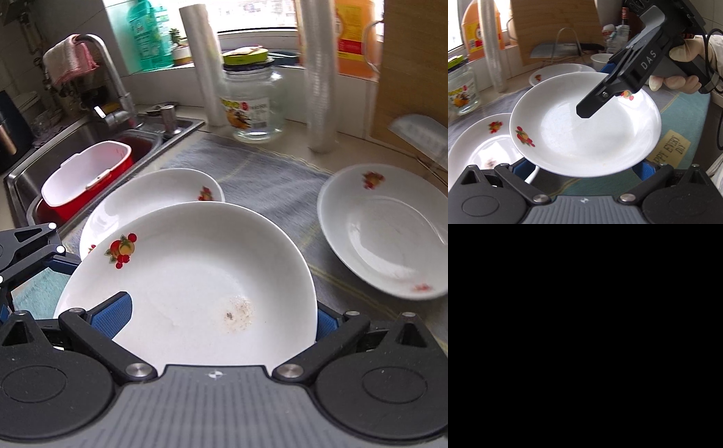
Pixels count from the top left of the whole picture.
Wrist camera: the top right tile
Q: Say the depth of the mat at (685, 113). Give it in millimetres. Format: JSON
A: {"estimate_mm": 314}
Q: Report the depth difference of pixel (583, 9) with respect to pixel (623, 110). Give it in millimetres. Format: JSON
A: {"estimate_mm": 303}
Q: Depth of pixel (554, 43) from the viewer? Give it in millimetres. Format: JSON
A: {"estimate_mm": 442}
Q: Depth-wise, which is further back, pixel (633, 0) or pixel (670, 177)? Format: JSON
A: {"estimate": "pixel (633, 0)"}
